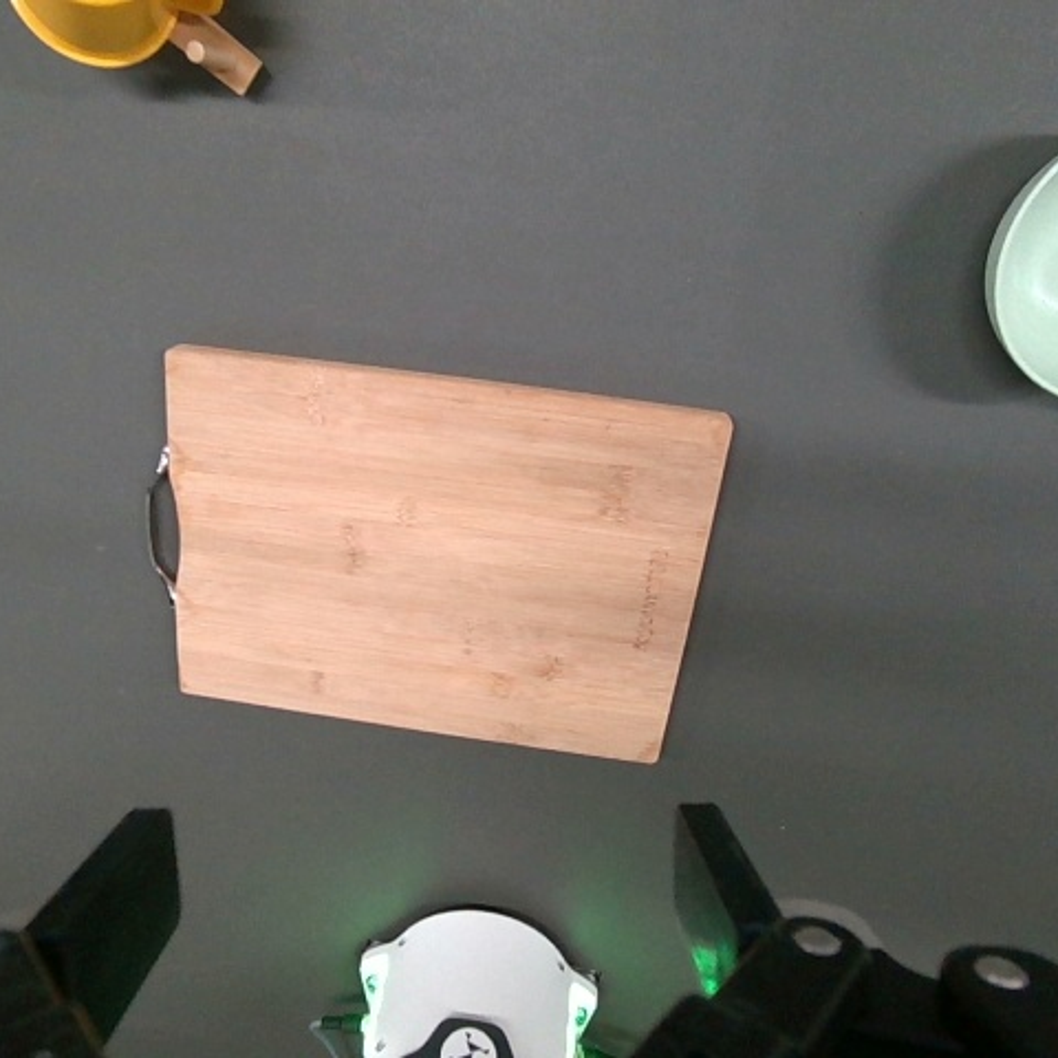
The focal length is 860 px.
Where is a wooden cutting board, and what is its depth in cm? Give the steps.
Location: (428, 552)
Edge pixels: (180, 519), (695, 589)
Size in pixels = sqrt((695 - 180)^2 + (589 - 519)^2) = 520 px
Real size: about 32.5 cm
Depth = focal length * real size / size in pixels = 860 * 32.5 / 520 = 53.8 cm
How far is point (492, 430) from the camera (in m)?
0.495
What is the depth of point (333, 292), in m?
0.487
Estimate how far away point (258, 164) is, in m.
0.466
